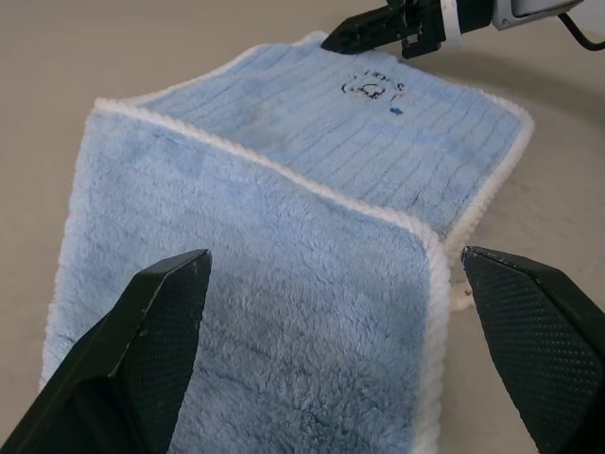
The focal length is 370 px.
Say which is nearer to the lens: the spot at x=475, y=292 or the spot at x=281, y=107.
Options: the spot at x=475, y=292 | the spot at x=281, y=107
Answer: the spot at x=475, y=292
Say which is nearer to the lens: the spot at x=365, y=75 or the spot at x=566, y=389.
Options: the spot at x=566, y=389 | the spot at x=365, y=75
Answer: the spot at x=566, y=389
Say which is nearer to the lens: the spot at x=20, y=368 or the spot at x=155, y=275.
Options: the spot at x=20, y=368 | the spot at x=155, y=275
Answer: the spot at x=155, y=275
What's the camera depth reading for the spot at x=432, y=203?
Options: 331 mm | 210 mm
Answer: 210 mm
